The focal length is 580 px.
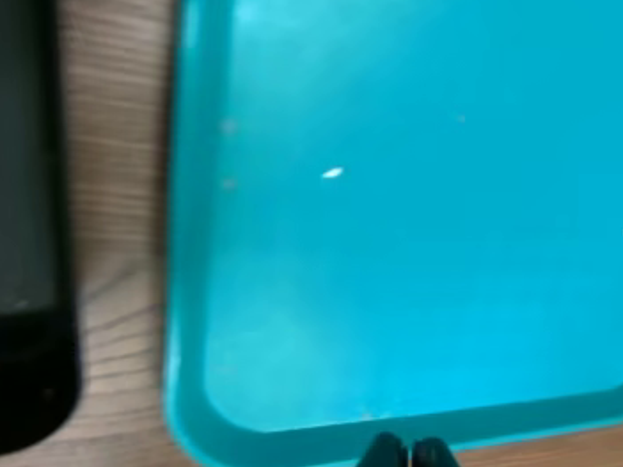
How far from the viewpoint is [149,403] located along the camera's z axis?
0.246 meters

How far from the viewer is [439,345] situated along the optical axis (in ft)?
0.896

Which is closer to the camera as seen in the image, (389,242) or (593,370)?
(389,242)

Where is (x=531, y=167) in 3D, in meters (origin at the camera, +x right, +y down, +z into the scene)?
(0.099, -0.030, 0.250)

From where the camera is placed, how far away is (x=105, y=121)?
0.202 m

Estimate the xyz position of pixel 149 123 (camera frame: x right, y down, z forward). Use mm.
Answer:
(-53, -37, 206)

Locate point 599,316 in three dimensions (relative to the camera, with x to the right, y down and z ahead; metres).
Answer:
(0.159, 0.046, 0.297)

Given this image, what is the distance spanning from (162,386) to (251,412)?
1.58 inches

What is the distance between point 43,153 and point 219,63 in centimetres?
6.2

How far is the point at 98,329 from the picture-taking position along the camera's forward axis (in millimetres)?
228

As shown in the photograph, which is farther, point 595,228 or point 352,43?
point 595,228

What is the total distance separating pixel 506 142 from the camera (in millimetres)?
242

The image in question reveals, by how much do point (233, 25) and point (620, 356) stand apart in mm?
278

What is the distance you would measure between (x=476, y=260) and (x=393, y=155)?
69 mm

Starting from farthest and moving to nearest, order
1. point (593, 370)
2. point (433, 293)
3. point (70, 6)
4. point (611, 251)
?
1. point (593, 370)
2. point (611, 251)
3. point (433, 293)
4. point (70, 6)

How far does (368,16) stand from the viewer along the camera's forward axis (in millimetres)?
209

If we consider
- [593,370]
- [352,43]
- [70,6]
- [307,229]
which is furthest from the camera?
[593,370]

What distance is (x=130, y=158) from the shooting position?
208 mm

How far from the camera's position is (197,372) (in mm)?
242

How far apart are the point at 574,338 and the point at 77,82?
26.1 centimetres

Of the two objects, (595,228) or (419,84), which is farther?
(595,228)

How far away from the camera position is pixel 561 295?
283 mm

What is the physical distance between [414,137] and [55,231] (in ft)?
0.436
